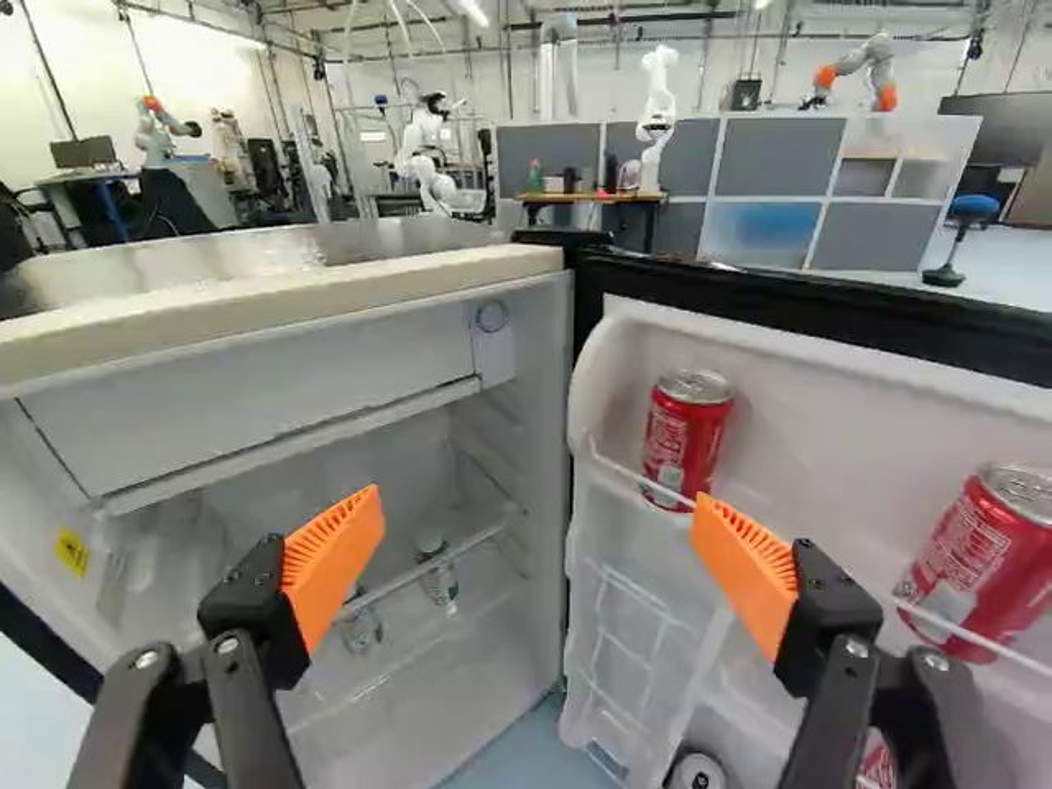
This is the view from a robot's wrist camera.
Starting from the centre of the picture, which direction leads toward the fridge at <281, 311>, left or right? Left
Sliding the camera sideways to get the fridge at <281, 311> out of the shot quickest, which way should it move, left or right? Right
